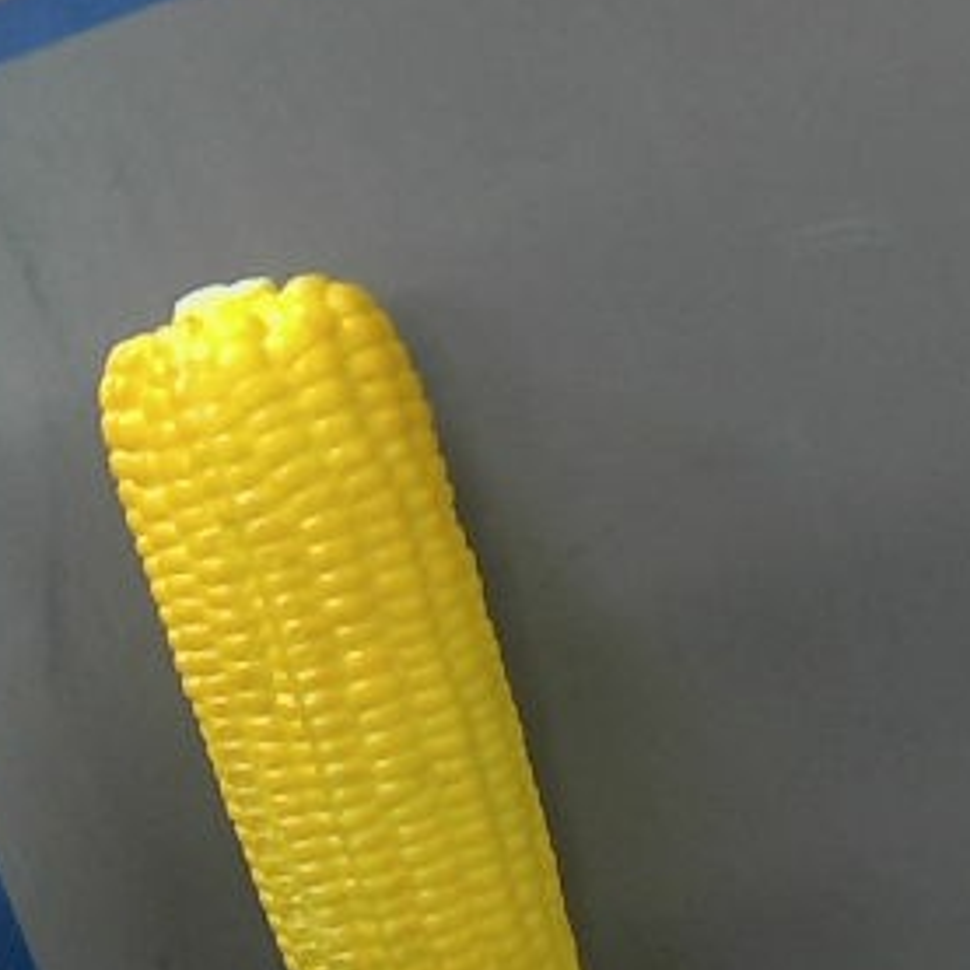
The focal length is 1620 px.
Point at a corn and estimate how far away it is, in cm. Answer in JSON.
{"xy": [267, 432], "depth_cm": 23.4}
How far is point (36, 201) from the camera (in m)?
0.276
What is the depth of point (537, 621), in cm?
28.5
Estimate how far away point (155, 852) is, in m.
0.287
